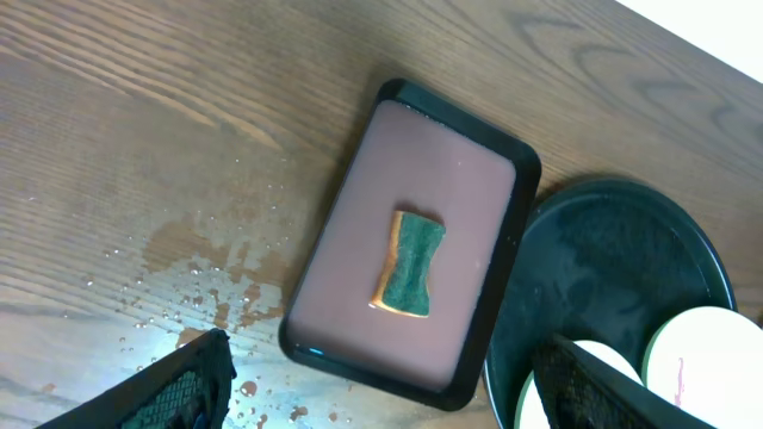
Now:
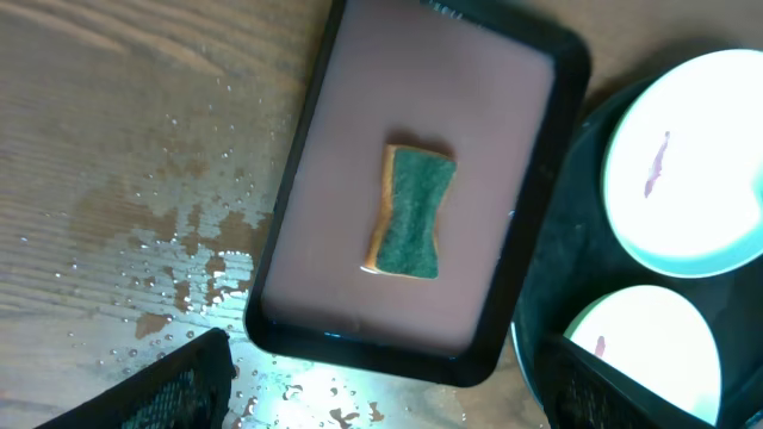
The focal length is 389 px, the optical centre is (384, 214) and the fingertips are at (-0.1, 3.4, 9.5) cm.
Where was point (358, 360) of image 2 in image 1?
[364, 379]
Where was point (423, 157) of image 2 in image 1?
[422, 221]
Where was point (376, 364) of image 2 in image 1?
[376, 386]
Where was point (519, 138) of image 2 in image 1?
[490, 216]
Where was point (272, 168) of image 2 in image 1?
[307, 221]
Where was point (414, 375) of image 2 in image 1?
[406, 399]
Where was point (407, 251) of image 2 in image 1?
[406, 292]
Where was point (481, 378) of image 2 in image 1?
[461, 405]
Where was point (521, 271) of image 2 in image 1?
[493, 313]
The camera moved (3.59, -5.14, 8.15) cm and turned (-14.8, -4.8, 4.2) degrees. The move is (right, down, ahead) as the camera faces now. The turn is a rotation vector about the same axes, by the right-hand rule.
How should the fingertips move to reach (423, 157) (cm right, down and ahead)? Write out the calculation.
Same point in image 1: (422, 221)
Lens distortion: small
Without the rotation = (422, 221) rotated by (14.8, 4.8, -4.2) degrees = (454, 114)
Disparity in y = 114 - 157 = -43 px
Pixels from centre = 114 - 214 = -100 px
Depth = (focal length * move down - pixels from centre * move ahead) / disparity = (389 * (-5.14) - (-100) * 8.15) / (-43) = (-1999.46 - (-815)) / (-43) = -1184.46 / (-43) = 27.5 cm
Right of the camera = (x - centre x) * depth / focal length = (423 - 384) * 27.5 / 389 = 2.8 cm
Down from the camera = (y - centre y) * depth / focal length = (157 - 214) * 27.5 / 389 = -4.0 cm
Offset = (right, down, depth) - fingertips = (2.8, -4.0, 27.5) - (-0.1, 3.4, 9.5) = (2.9, -7.4, 18.0) cm
Between the fingers? no
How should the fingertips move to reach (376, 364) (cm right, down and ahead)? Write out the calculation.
Same point in image 1: (376, 386)
Lens distortion: small
Without the rotation = (376, 386) rotated by (14.8, 4.8, -4.2) degrees = (416, 275)
Disparity in y = 275 - 364 = -89 px
Pixels from centre = 275 - 214 = 61 px
Depth = (focal length * move down - pixels from centre * move ahead) / disparity = (389 * (-5.14) - 61 * 8.15) / (-89) = (-1999.46 - 497.15) / (-89) = -2496.61 / (-89) = 28.1 cm
Right of the camera = (x - centre x) * depth / focal length = (376 - 384) * 28.1 / 389 = -0.6 cm
Down from the camera = (y - centre y) * depth / focal length = (364 - 214) * 28.1 / 389 = 10.8 cm
Offset = (right, down, depth) - fingertips = (-0.6, 10.8, 28.1) - (-0.1, 3.4, 9.5) = (-0.5, 7.4, 18.6) cm
Between the fingers? no
